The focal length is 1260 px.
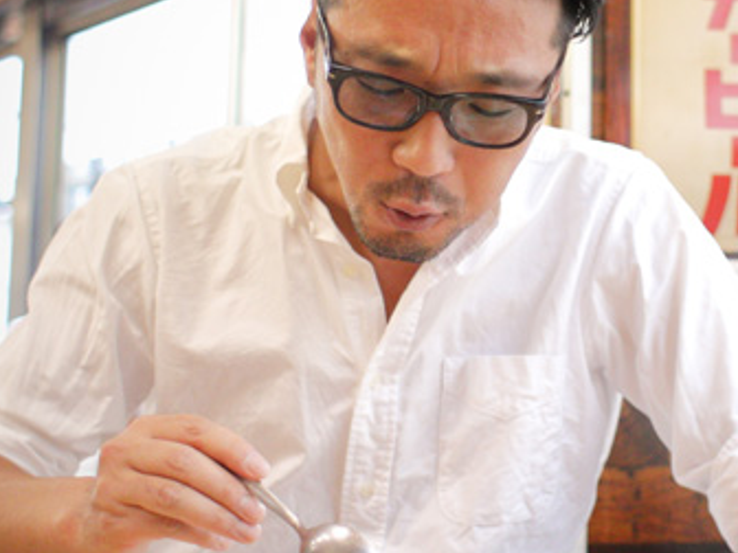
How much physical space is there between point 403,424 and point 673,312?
1.18ft

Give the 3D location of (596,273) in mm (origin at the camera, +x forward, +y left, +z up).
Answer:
(1604, -293, 4)

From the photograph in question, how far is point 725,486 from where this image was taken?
1361 mm

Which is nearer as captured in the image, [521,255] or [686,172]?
[521,255]

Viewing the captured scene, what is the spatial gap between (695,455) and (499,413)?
0.24 m

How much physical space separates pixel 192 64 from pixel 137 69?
0.42 meters

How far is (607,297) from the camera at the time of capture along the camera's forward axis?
1.61 m

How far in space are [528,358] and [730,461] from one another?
302mm

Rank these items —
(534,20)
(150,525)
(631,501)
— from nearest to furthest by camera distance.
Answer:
(150,525) < (534,20) < (631,501)

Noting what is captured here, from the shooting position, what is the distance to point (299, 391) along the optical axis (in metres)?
1.56

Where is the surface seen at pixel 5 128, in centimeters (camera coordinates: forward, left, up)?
(556, 152, 63)

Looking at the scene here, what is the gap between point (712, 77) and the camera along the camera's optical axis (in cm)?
213

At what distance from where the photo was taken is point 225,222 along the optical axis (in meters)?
1.65

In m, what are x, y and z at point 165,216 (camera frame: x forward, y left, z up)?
(1.64, 0.25, 0.08)

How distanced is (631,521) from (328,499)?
733 millimetres

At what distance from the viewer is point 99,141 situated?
5.11 metres

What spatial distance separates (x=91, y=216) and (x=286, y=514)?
75 cm

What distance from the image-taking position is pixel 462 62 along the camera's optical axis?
1287 mm

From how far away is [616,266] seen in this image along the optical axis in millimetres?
1593

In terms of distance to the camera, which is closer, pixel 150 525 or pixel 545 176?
pixel 150 525

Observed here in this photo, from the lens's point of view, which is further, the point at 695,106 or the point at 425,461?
the point at 695,106

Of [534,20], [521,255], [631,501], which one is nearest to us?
[534,20]

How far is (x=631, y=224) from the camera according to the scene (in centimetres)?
160
